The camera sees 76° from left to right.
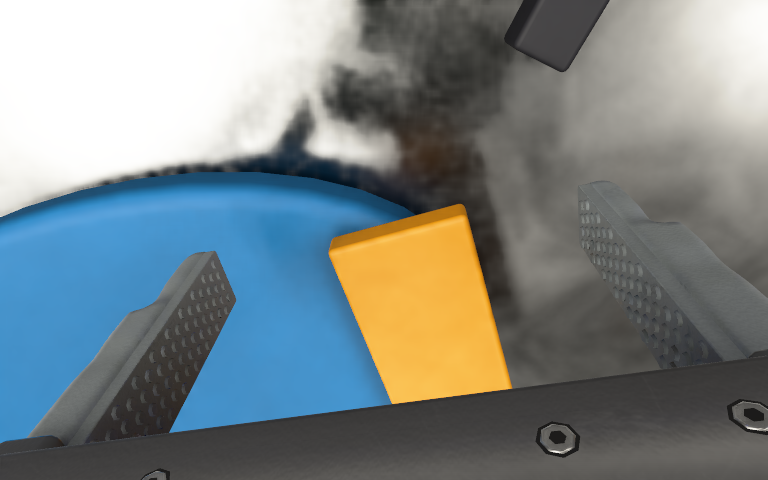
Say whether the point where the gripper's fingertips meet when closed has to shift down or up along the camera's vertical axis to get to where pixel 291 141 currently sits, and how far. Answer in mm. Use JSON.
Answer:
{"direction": "up", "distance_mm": 40}

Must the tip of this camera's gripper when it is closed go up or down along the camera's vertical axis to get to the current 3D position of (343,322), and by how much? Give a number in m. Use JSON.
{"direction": "down", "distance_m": 0.032}

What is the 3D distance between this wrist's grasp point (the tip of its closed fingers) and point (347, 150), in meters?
0.057

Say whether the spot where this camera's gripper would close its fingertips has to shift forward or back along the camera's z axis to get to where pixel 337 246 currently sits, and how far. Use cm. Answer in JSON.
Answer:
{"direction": "forward", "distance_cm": 1.9}

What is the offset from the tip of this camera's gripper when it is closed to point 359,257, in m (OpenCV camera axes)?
(-0.012, 0.004, 0.018)

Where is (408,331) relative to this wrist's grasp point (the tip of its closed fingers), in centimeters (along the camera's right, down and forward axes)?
(0.6, 3.3, 3.3)

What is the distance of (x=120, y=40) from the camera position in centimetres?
17.5

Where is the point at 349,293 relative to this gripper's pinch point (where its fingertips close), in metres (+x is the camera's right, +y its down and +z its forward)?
(-0.016, 0.017, 0.025)

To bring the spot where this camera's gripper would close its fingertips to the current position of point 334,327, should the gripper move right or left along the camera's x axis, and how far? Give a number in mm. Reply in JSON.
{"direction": "left", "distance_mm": 23}

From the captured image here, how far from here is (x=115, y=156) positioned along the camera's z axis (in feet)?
0.643

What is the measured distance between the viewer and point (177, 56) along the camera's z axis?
0.177m

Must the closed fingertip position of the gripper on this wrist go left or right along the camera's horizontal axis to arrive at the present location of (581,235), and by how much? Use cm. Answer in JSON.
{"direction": "right", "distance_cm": 5.4}

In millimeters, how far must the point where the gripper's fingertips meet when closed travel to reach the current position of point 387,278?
25

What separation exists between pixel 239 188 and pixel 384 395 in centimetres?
11.0

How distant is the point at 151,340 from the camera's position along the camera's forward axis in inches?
4.59

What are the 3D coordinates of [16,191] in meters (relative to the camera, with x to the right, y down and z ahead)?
(-0.153, -0.020, 0.205)

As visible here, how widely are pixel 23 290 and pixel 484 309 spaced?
0.183 metres

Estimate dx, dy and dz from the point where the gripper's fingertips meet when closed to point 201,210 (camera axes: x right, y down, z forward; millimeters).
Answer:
(-69, -13, 25)

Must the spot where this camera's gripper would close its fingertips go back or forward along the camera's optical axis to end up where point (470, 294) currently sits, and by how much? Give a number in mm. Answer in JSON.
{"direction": "forward", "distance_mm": 24}

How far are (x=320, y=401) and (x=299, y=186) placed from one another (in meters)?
0.101
